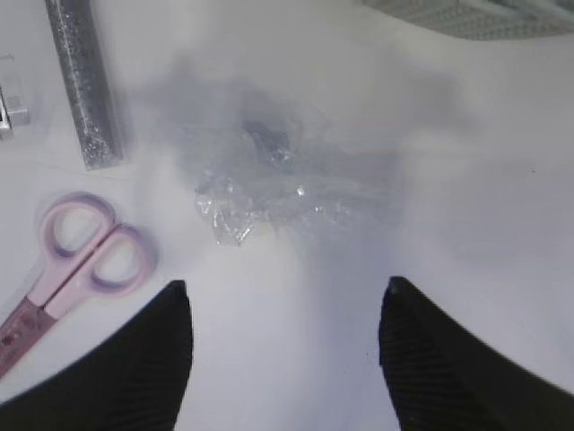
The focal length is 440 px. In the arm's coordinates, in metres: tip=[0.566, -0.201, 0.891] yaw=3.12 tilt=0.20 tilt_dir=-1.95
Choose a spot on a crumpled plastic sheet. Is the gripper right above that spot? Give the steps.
Crumpled plastic sheet: at (273, 193)
Where the gripper would land: (266, 203)
Offset right in the image ~ 0.004 m
Offset up in the image ~ 0.005 m
Image right, in the arm's axes = (cos(yaw), sin(yaw)) = (cos(3.12), sin(3.12)) = (-1.000, 0.022)
Image up, in the arm's axes = (-sin(yaw), cos(yaw)) = (-0.022, -1.000)
Move = offset right * image right + offset up * image up = 0.004 * (-1.000, 0.022) + 0.005 * (-0.022, -1.000) = (-0.004, -0.005) m
Goal = tip + move = (0.566, -0.201) + (-0.004, -0.005) = (0.562, -0.206) m
Length of the move = sqrt((-0.004)**2 + (-0.005)**2) = 0.006 m
Lined up (within 0.02 m)? 0.006 < 0.02, so yes
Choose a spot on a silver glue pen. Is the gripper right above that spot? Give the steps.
Silver glue pen: at (83, 85)
Where the gripper would land: (266, 203)
Offset right in the image ~ -0.078 m
Offset up in the image ~ 0.055 m
Image right, in the arm's axes = (cos(yaw), sin(yaw)) = (cos(3.12), sin(3.12)) = (-1.000, 0.022)
Image up, in the arm's axes = (-sin(yaw), cos(yaw)) = (-0.022, -1.000)
Move = offset right * image right + offset up * image up = -0.078 * (-1.000, 0.022) + 0.055 * (-0.022, -1.000) = (0.077, -0.057) m
Goal = tip + move = (0.566, -0.201) + (0.077, -0.057) = (0.643, -0.258) m
Length of the move = sqrt(0.077**2 + (-0.057)**2) = 0.096 m
Lined up (within 0.02 m)? 0.096 >= 0.02, so no
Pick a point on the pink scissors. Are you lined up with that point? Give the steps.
Pink scissors: at (76, 266)
Where the gripper would land: (266, 203)
Offset right in the image ~ -0.089 m
Offset up in the image ~ -0.027 m
Image right, in the arm's axes = (cos(yaw), sin(yaw)) = (cos(3.12), sin(3.12)) = (-1.000, 0.022)
Image up, in the arm's axes = (-sin(yaw), cos(yaw)) = (-0.022, -1.000)
Move = offset right * image right + offset up * image up = -0.089 * (-1.000, 0.022) + (-0.027) * (-0.022, -1.000) = (0.090, 0.025) m
Goal = tip + move = (0.566, -0.201) + (0.090, 0.025) = (0.656, -0.176) m
Length of the move = sqrt(0.090**2 + 0.025**2) = 0.093 m
Lined up (within 0.02 m)? 0.093 >= 0.02, so no
